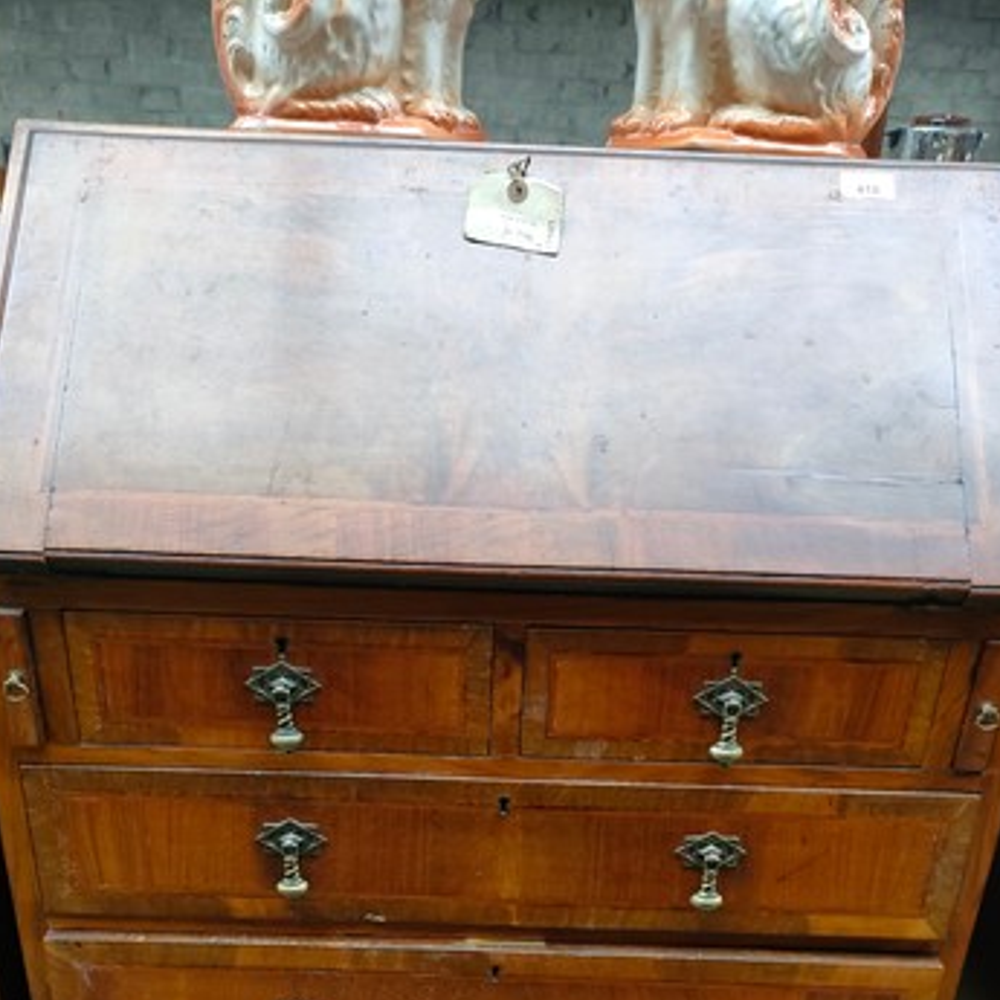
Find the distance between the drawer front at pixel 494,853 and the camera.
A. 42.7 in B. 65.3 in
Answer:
A
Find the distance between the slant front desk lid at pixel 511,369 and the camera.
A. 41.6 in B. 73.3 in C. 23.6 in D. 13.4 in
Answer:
A
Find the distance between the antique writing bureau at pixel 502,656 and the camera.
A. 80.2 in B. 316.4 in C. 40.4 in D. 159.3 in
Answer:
C
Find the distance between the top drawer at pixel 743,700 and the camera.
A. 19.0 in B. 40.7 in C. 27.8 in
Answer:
B
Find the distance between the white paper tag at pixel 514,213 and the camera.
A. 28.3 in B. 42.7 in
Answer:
B
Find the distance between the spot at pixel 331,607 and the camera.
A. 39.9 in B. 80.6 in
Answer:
A
